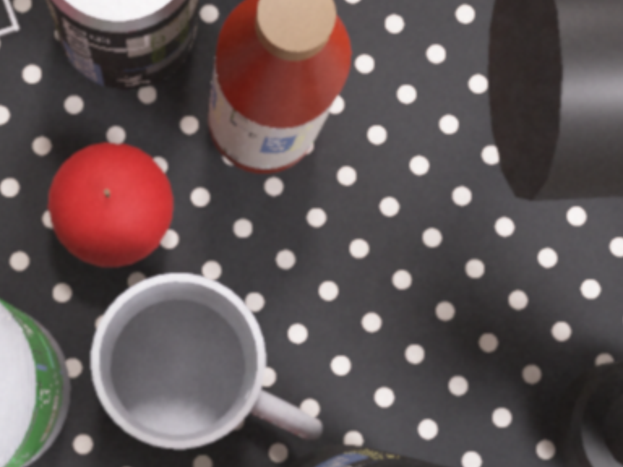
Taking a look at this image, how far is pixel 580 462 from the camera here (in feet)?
1.984

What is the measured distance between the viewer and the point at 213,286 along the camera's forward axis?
52.4 cm

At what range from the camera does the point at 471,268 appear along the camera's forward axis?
644mm

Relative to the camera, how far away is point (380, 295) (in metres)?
0.637

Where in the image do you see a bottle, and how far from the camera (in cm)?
(276, 75), 49.2 cm

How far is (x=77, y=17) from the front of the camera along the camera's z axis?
20.85 inches

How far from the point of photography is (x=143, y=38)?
54.8 cm

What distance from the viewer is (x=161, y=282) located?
0.523 m
